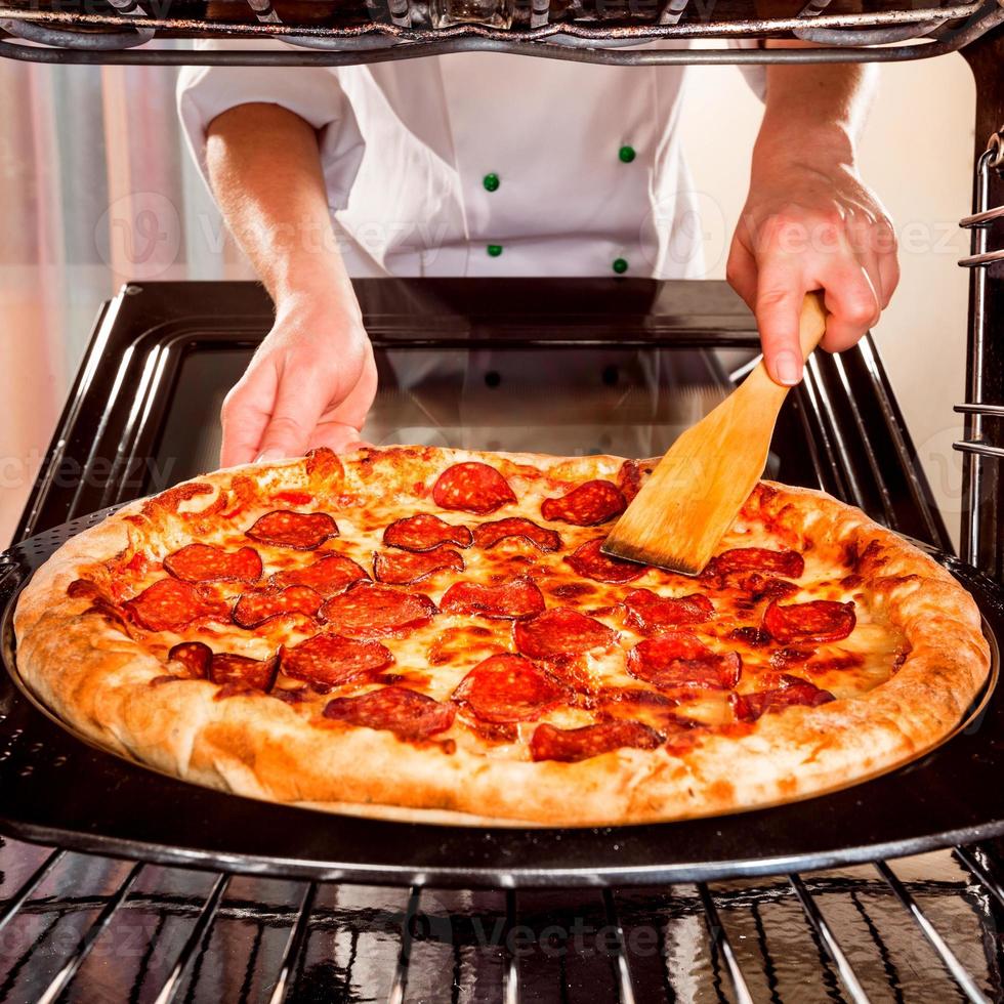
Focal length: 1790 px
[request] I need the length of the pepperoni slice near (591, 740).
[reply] Estimated 4.7 cm.
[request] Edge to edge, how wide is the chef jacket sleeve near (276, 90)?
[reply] Around 13.3 cm, I'd say.
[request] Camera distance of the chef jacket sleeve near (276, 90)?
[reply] Maybe 119.4 cm.
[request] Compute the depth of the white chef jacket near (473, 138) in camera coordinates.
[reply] Approximately 126.3 cm.
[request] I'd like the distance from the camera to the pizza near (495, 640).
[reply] Roughly 72.9 cm.
